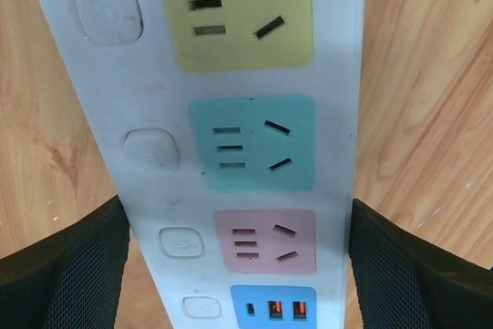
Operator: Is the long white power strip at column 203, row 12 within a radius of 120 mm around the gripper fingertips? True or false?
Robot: True.
